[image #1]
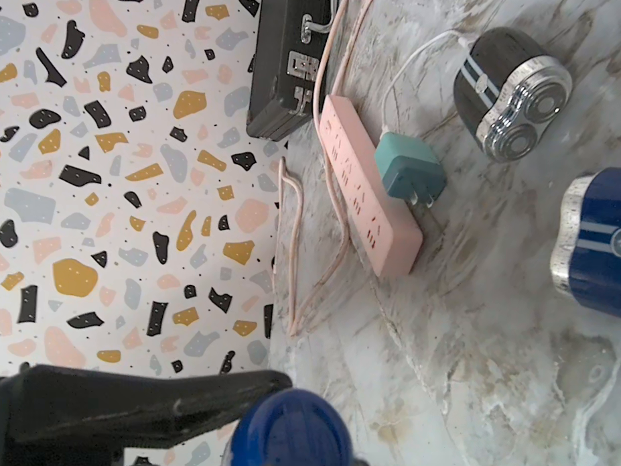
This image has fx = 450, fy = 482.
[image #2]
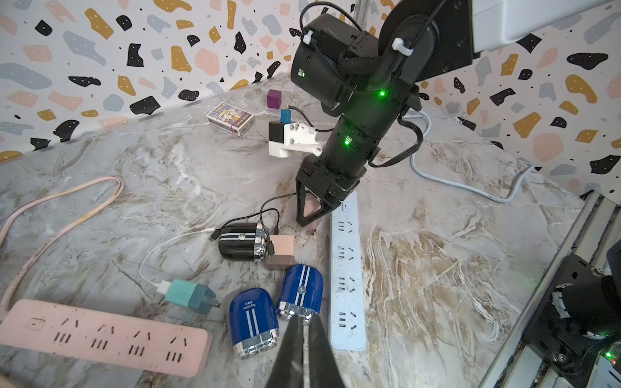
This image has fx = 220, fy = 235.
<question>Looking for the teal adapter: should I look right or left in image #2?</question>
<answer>Left.</answer>
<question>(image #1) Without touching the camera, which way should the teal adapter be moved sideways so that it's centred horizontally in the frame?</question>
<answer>Left.</answer>
